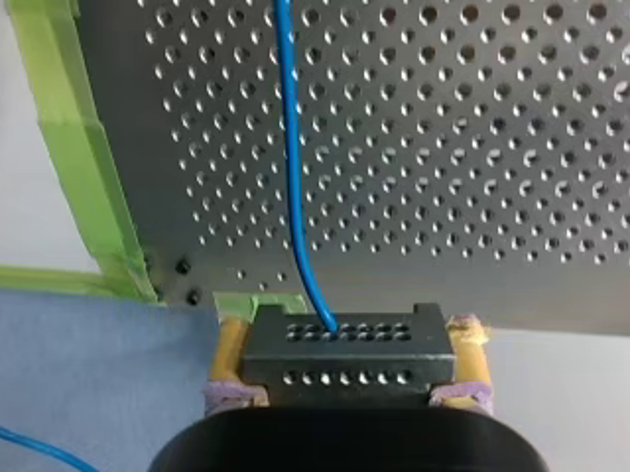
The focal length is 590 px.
Not the pixel distance, the real one: how far is the spot at pixel <499, 156> from the black connector at <341, 362>? Answer in centimetres. Return JSON.

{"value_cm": 25.9}

ok so the spot at pixel <497, 256> and the black connector at <341, 362>, which one is further away from the camera in this shot
Return JSON.

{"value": "spot at pixel <497, 256>"}

Relative to the camera, is the spot at pixel <564, 242> farther off than the spot at pixel <10, 203>? Return JSON.

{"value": false}

How far away does the spot at pixel <243, 364> sit from the point where this was shot? Answer in centimetres. Return JSON.

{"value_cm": 11.2}

depth of the spot at pixel <499, 156>
Answer in centimetres. Return JSON.

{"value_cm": 33.7}

What's the z-distance of the spot at pixel <146, 150> from the camera? Answer in centimetres. Return JSON.

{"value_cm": 37.9}

How distant is the spot at pixel <243, 364> from the spot at pixel <146, 150>? Answer in centimetres. Return JSON.

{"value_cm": 29.3}

